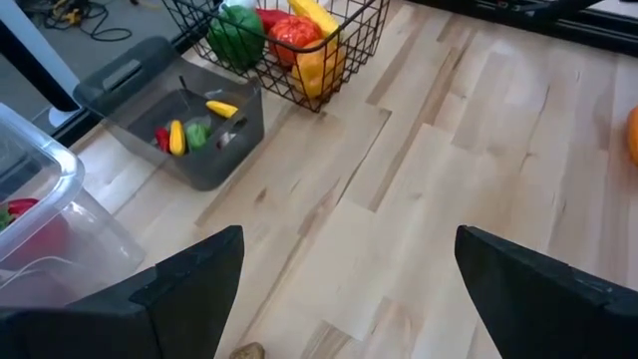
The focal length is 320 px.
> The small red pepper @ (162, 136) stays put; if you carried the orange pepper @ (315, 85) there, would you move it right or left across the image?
left
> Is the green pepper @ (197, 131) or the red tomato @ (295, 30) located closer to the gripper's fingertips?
green pepper
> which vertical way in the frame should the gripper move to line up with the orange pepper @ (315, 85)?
up
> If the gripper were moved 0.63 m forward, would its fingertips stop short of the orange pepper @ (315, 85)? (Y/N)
N
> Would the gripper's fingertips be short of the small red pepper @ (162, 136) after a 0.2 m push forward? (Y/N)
Y
